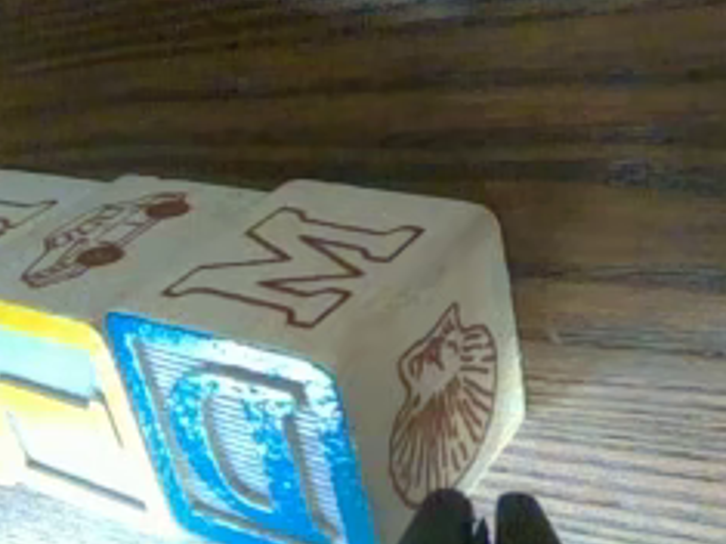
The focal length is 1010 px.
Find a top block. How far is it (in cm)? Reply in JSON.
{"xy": [316, 344], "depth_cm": 8.8}
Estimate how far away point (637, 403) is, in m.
0.111
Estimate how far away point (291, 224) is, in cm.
11.1
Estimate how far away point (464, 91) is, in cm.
10.5
